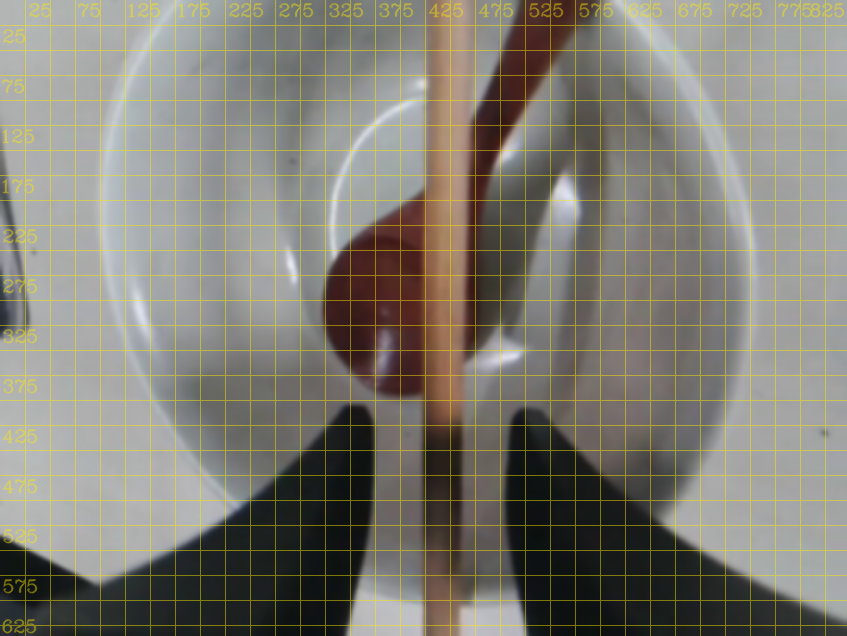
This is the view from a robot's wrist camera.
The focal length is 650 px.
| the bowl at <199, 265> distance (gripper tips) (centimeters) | 7.7 |
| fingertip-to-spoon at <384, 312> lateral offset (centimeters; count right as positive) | -1.0 |
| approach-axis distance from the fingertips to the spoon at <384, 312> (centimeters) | 3.9 |
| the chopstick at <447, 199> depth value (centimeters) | 9.5 |
